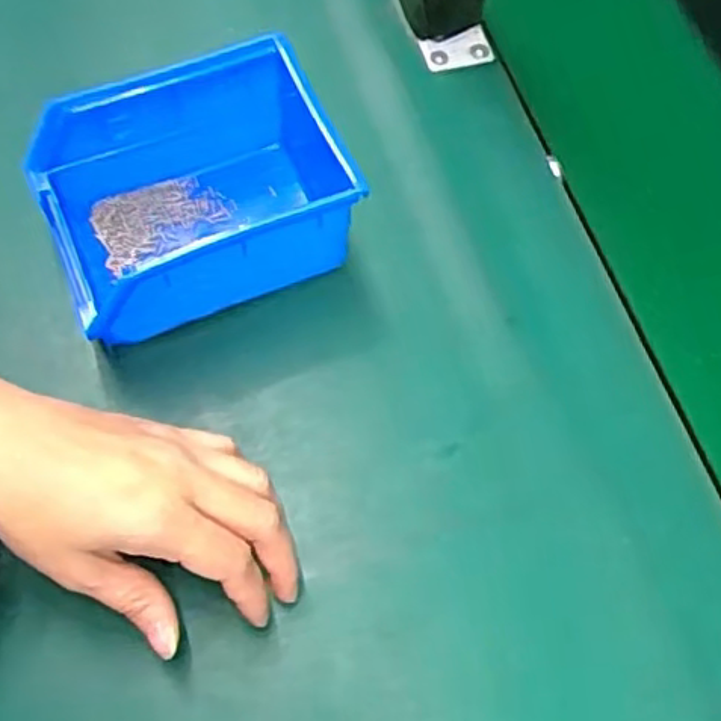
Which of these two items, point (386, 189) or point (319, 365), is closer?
point (319, 365)

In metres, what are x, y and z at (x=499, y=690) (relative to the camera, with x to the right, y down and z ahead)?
(0.058, 0.138, 0.371)

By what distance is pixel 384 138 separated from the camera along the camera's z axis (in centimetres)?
50.4

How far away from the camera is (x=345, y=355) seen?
0.444 m

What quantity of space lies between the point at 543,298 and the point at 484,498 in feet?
0.379

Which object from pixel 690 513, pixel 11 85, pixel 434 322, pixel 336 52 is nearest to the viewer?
pixel 690 513

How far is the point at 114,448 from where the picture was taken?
34.1cm

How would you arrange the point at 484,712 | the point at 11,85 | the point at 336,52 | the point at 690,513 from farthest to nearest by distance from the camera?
the point at 11,85
the point at 336,52
the point at 690,513
the point at 484,712

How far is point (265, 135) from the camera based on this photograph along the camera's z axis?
474 millimetres

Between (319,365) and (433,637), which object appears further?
(319,365)

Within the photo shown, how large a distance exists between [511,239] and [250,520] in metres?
0.220

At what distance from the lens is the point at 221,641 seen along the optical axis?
0.380 metres

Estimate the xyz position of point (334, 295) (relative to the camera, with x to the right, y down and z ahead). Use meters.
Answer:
(-0.013, -0.034, 0.459)

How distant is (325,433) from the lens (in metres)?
0.422

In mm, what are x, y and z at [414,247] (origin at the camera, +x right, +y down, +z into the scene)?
(29, -61, 478)

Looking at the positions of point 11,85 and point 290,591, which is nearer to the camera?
point 290,591

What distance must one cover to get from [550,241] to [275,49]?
6.90 inches

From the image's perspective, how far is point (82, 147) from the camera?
1.428 feet

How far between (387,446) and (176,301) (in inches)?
4.72

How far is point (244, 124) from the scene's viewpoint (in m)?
0.465

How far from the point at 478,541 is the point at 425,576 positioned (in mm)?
29

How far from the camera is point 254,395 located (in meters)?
0.427

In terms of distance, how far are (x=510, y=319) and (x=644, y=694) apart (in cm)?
18.5
